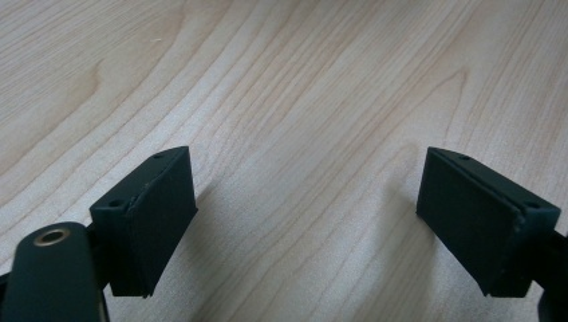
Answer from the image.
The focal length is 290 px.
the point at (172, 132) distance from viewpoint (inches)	5
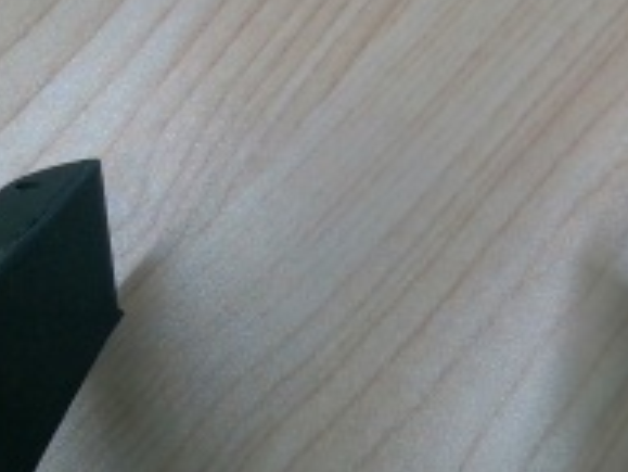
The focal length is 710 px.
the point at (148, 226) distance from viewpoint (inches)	4
